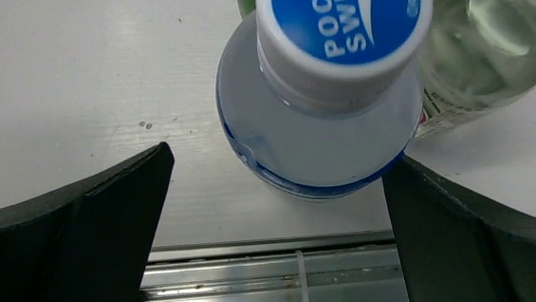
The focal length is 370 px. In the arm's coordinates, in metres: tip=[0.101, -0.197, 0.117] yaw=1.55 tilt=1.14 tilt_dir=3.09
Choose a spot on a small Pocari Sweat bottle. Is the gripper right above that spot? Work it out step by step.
Small Pocari Sweat bottle: pixel (346, 74)
Where the gripper would land: (275, 156)
Gap right in the picture ≈ 0.009 m
Gap up in the picture ≈ 0.001 m
Picture right, in the arm's axes = (cos(yaw), sin(yaw)) = (cos(1.55), sin(1.55)) = (0.021, 1.000)
Picture up, in the arm's axes = (-sin(yaw), cos(yaw)) = (-1.000, 0.021)
Move = gap right × picture right + gap up × picture up = 0.009 × (0.021, 1.000) + 0.001 × (-1.000, 0.021) = (-0.001, 0.009) m
Target = tip + move = (0.101, -0.197) + (-0.001, 0.009) = (0.100, -0.188) m
Length of the move = √((-0.001)² + 0.009²) = 0.009 m
Lined up (within 0.02 m)? 0.009 < 0.02, so yes
